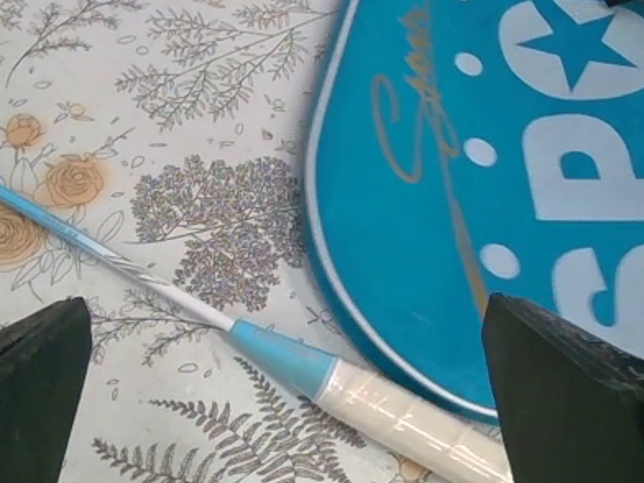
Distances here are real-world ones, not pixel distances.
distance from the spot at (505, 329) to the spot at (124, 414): 21.4 centimetres
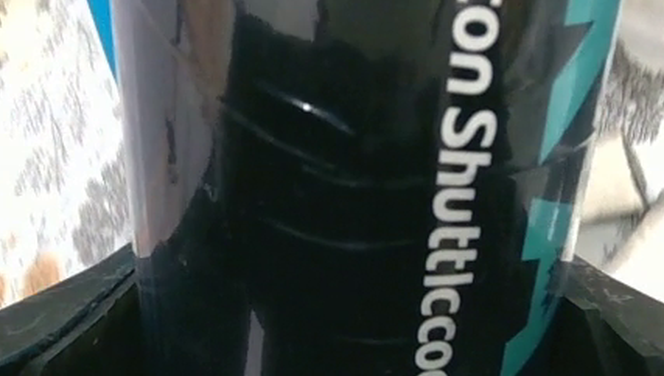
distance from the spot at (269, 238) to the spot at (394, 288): 1.4 centimetres
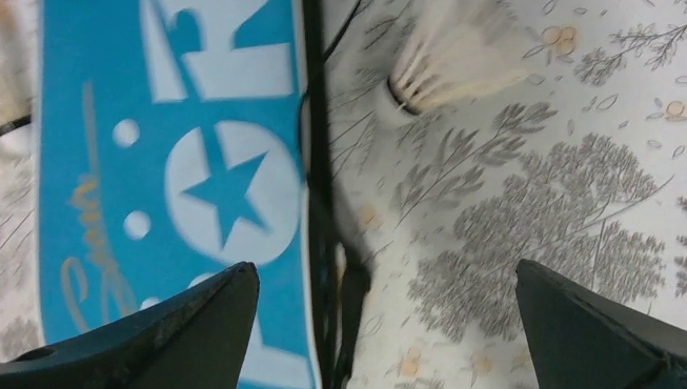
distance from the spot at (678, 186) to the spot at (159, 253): 32.3 centimetres
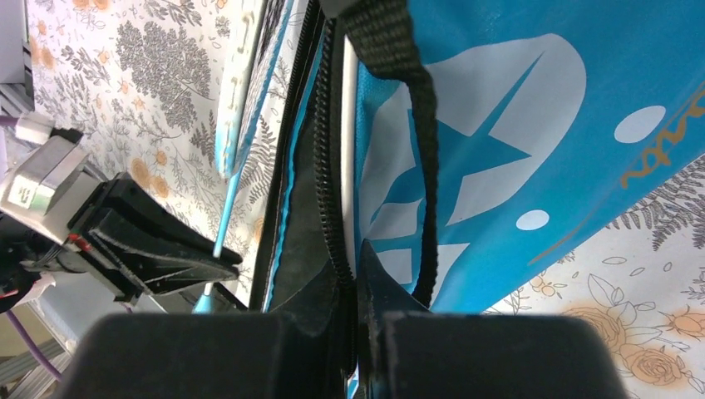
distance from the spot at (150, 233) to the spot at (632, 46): 36.2 centimetres
